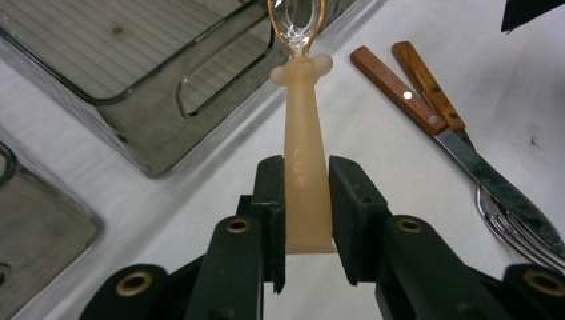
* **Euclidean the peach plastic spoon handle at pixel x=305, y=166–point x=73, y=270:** 149 mm
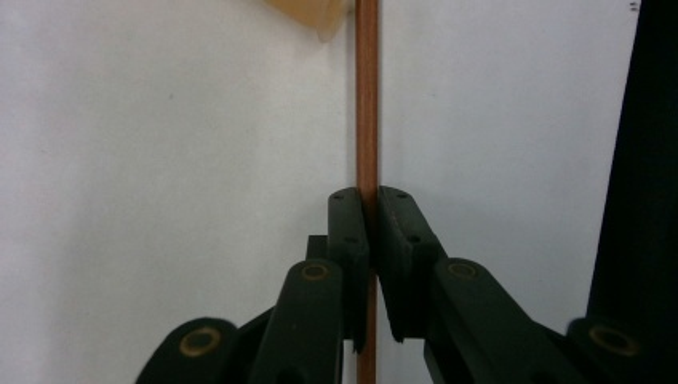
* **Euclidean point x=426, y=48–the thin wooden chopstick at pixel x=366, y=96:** 27 mm
